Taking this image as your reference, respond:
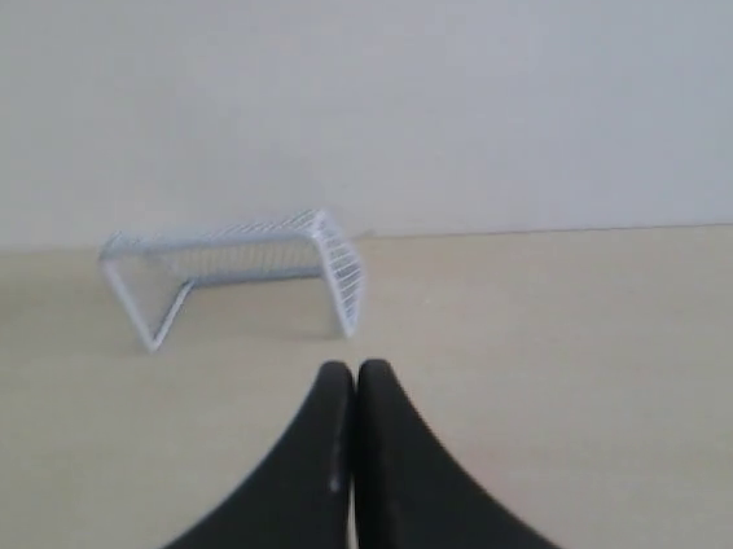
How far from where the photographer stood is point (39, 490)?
21.34 inches

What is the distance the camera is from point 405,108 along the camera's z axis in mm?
562

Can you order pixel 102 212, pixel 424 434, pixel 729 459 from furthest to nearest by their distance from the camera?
pixel 102 212
pixel 729 459
pixel 424 434

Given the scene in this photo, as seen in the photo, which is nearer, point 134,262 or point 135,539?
point 135,539

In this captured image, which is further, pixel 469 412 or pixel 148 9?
pixel 148 9

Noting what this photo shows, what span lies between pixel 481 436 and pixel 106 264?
34.4cm

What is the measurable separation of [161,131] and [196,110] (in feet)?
0.17

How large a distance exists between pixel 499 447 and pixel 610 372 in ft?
0.34

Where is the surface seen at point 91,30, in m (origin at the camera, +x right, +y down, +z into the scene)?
(-0.255, -0.226, 0.582)

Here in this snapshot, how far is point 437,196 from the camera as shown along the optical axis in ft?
2.05

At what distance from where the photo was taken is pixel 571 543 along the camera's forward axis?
0.41 meters

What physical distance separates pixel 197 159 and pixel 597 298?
0.41 metres

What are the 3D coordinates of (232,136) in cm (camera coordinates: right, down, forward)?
(-13.4, -13.8, 62.9)

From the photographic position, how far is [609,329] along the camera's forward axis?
52.2cm

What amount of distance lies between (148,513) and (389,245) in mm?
332

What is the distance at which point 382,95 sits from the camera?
559mm

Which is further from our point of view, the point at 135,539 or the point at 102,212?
the point at 102,212

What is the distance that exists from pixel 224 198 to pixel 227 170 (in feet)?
0.13

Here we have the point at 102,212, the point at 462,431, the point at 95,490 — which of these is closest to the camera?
the point at 462,431

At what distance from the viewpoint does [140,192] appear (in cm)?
71.4

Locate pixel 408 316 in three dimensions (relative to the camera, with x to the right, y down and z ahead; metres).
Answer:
(0.039, 0.038, 0.588)

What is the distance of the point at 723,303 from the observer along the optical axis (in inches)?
20.28

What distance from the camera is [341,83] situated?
560mm
